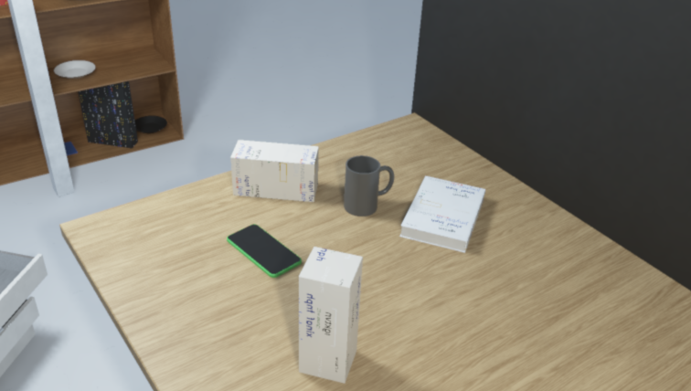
The estimated depth of the box near 275,171 from the camera is 1.40 m.
The book near 443,214 appears at a camera distance of 1.38 m.
The mug near 364,184 has a depth from the camera of 1.36 m.
From the viewpoint of this photo, the surface at 633,115 is 1.24 m away.
The camera sees the surface at 19,5 at a depth of 2.23 m.
distance from the book near 443,214 to the box near 275,171 is roughly 0.34 m
